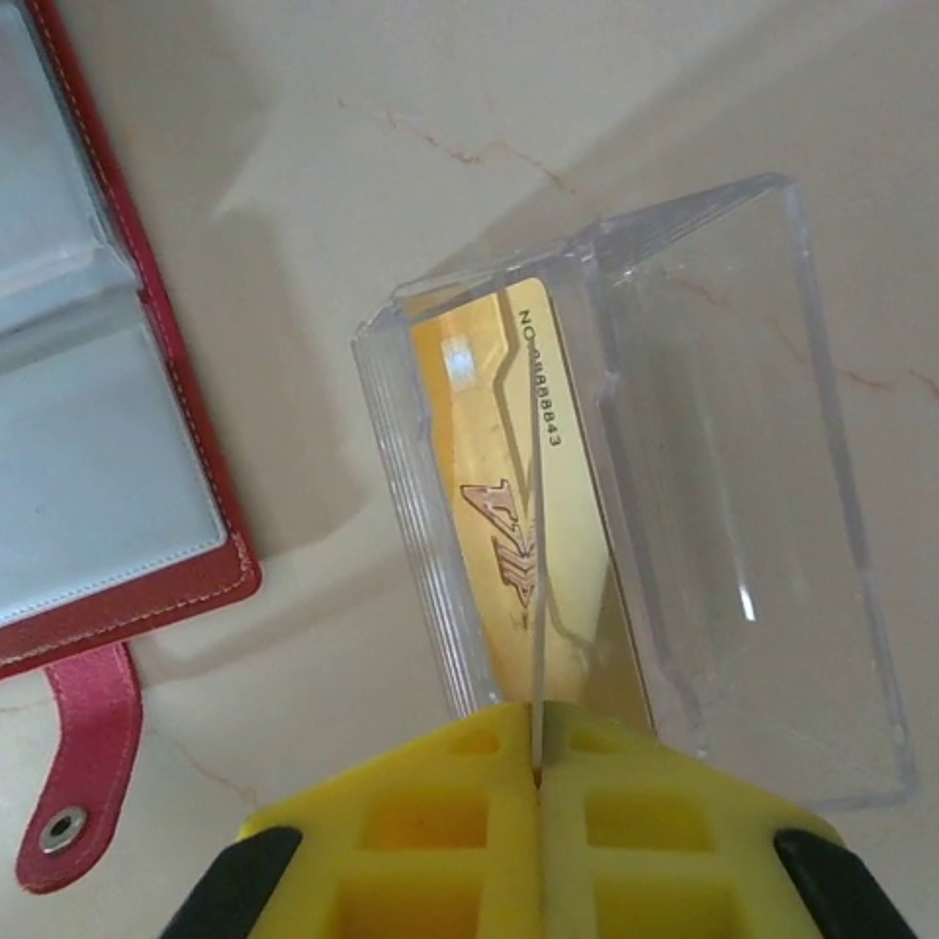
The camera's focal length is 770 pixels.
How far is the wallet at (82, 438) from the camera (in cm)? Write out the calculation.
Physical size ≈ 17.0 cm
Opposite edges: (82, 83), (82, 873)
Apparent size = 873 − 83 = 790 px
Depth = focal length × physical size / apparent size = 770 × 17.0 / 790 = 16.6 cm
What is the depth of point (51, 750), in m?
0.188
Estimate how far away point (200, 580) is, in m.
0.176
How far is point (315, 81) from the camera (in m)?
0.172
